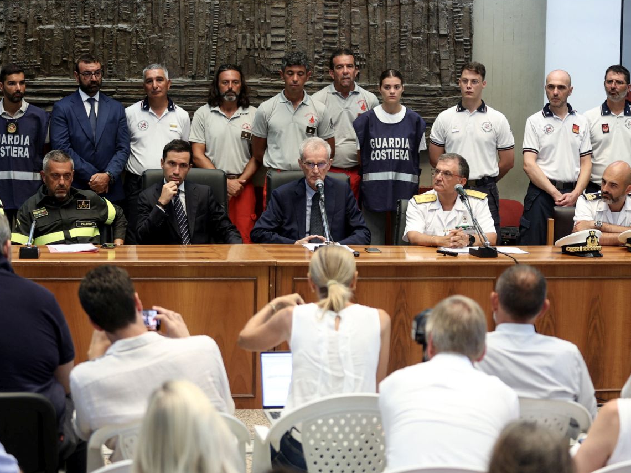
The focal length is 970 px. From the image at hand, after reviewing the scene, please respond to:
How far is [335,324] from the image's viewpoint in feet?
11.0

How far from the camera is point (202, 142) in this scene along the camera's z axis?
24.4 feet

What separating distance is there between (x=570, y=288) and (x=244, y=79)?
11.8ft

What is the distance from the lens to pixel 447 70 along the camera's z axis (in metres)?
8.24

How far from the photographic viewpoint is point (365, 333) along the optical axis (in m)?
3.34

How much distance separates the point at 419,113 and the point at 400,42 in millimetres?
617

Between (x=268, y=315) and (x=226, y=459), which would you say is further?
(x=268, y=315)

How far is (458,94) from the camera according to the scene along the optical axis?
27.0ft

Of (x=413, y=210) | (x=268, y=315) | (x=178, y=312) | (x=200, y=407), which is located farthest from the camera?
(x=413, y=210)

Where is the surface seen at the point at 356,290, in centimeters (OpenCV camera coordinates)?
(21, 28, 513)

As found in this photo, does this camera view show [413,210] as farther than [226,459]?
Yes

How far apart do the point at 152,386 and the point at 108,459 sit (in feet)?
2.67

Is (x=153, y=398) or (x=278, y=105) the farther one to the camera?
(x=278, y=105)

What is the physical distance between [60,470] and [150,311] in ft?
2.16

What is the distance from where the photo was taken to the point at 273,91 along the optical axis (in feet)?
26.3

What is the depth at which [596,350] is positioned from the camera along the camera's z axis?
17.2ft

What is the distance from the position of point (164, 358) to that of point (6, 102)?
471 cm

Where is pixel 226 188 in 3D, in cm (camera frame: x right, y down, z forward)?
(-58, -31, 630)

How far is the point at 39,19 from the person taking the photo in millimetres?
7857

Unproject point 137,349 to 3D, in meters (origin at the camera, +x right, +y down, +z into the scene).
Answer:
(-0.55, 0.35, 3.01)

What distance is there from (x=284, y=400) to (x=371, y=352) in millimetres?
818

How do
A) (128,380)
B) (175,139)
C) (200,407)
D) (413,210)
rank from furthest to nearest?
(175,139) → (413,210) → (128,380) → (200,407)

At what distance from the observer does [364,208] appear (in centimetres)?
737
